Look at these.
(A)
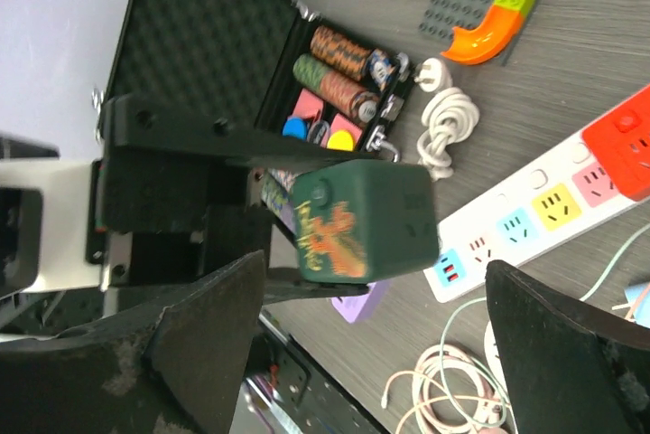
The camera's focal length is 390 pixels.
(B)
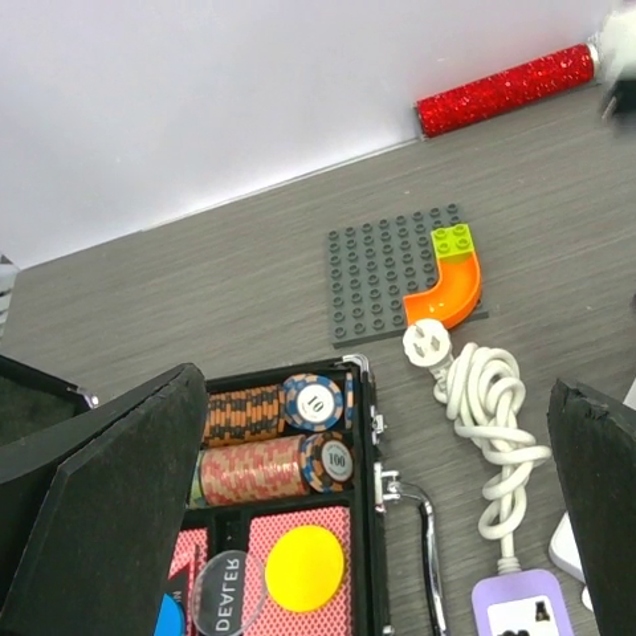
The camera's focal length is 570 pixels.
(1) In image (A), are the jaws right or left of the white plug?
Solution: Left
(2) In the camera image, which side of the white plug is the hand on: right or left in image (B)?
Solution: Left
